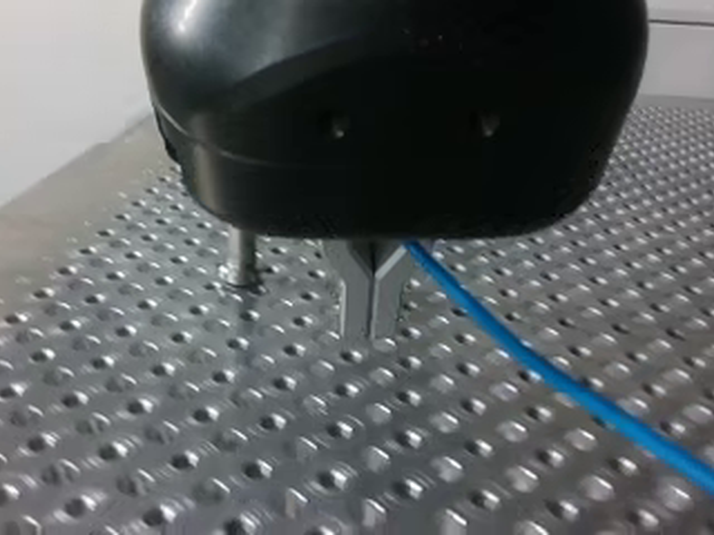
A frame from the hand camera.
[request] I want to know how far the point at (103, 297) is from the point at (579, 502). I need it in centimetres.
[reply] Roughly 17.9 centimetres.
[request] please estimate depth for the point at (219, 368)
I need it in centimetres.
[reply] About 21.8 centimetres from the camera.
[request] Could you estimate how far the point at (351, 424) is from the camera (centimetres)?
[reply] 19.9 centimetres from the camera.
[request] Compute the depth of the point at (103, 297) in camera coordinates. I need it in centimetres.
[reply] Estimated at 25.5 centimetres.
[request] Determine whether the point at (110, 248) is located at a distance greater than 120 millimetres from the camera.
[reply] Yes
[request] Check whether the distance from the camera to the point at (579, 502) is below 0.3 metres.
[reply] Yes
